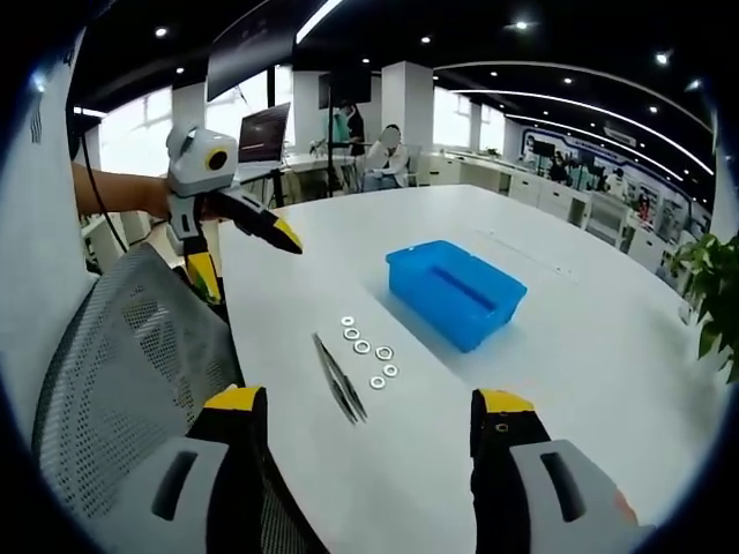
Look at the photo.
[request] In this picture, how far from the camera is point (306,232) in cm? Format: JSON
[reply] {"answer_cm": 53.4}
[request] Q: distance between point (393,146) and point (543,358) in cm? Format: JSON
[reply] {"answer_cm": 241.4}
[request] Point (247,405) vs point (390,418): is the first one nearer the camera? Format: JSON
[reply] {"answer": true}
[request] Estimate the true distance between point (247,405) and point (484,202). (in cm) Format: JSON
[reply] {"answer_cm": 98.3}
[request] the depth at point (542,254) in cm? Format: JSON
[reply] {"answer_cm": 48.2}
